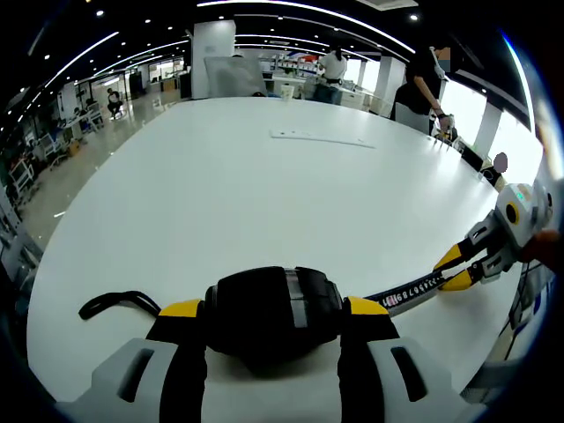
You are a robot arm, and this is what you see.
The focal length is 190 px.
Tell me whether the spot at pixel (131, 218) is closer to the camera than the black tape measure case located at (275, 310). no
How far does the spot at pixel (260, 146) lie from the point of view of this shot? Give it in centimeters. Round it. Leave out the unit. 39
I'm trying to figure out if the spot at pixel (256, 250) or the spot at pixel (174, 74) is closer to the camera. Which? spot at pixel (256, 250)
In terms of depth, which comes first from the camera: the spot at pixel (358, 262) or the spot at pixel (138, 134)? spot at pixel (358, 262)
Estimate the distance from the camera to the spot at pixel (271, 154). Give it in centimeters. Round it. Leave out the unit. 37
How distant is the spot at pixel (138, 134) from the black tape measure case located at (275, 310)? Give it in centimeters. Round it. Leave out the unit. 72
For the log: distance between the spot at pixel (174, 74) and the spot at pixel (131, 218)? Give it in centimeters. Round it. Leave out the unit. 594
